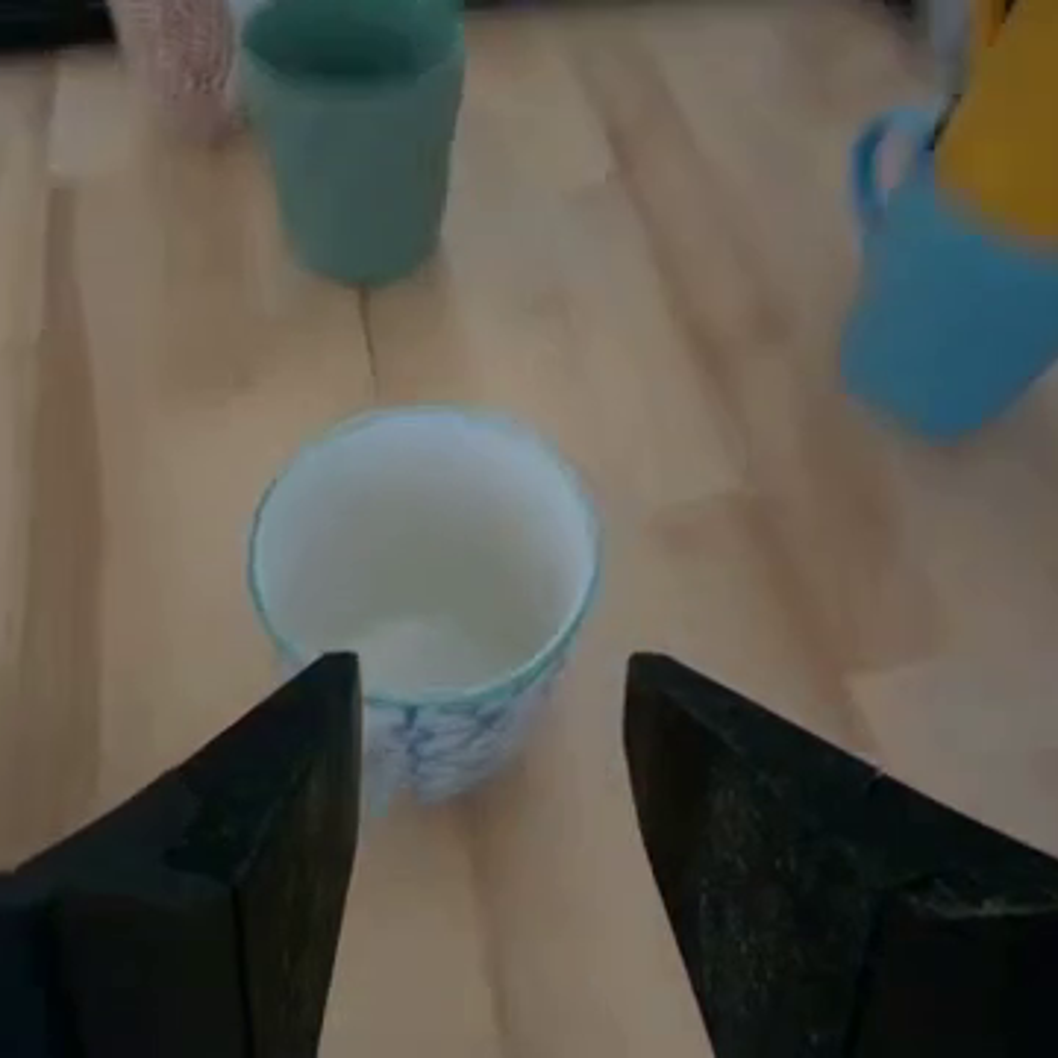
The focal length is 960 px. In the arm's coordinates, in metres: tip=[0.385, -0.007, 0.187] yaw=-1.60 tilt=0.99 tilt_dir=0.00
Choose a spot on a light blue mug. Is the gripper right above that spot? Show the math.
Light blue mug: pixel (962, 280)
Where the gripper would land: (495, 1021)
Offset right in the picture ≈ 0.167 m
Offset up in the picture ≈ 0.210 m
Picture right, in the arm's axes = (cos(yaw), sin(yaw)) = (cos(-1.60), sin(-1.60)) = (-0.029, -1.000)
Picture up, in the arm's axes = (-sin(yaw), cos(yaw)) = (1.000, -0.029)
Move = offset right × picture right + offset up × picture up = 0.167 × (-0.029, -1.000) + 0.210 × (1.000, -0.029) = (0.205, -0.173) m
Target = tip + move = (0.385, -0.007) + (0.205, -0.173) = (0.590, -0.180) m
Length of the move = √(0.205² + (-0.173)²) = 0.268 m
Lined up (within 0.02 m)? 0.268 ≥ 0.02, so no
